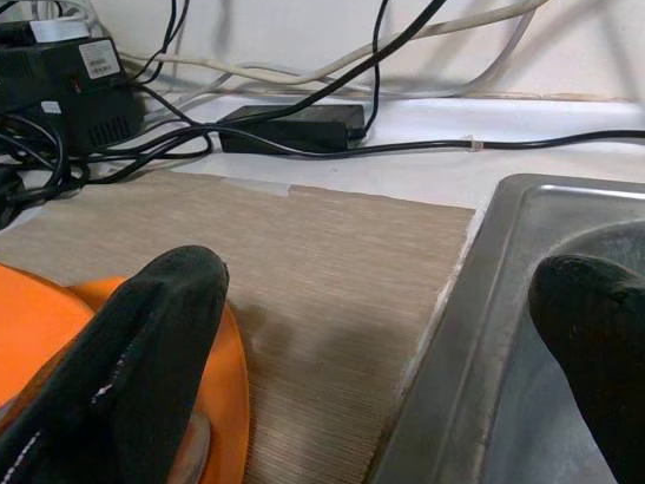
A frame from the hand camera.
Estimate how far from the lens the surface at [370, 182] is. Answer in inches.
14.4
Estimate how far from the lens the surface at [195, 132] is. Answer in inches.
16.8
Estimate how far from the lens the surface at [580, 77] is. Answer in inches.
13.9
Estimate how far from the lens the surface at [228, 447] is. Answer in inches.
6.4
